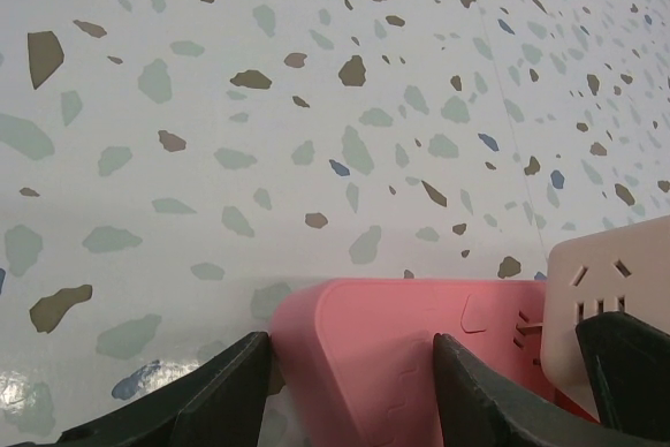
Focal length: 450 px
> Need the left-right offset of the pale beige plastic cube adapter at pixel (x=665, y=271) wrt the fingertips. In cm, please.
right: 9.4 cm
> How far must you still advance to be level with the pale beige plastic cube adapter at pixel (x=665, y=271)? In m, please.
around 0.006 m
